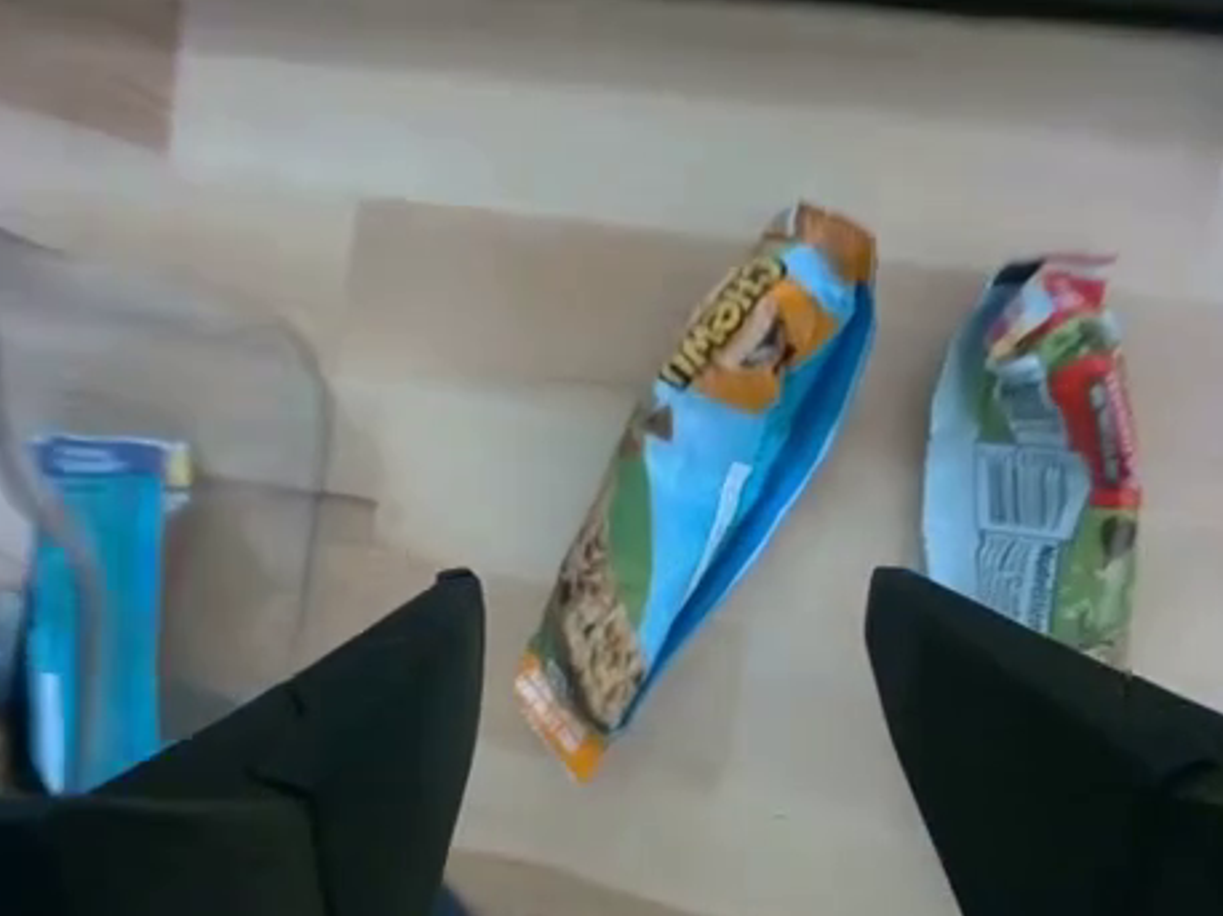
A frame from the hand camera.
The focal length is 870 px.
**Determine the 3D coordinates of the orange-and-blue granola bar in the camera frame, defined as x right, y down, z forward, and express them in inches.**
[0.7, 0.0, 7.2]

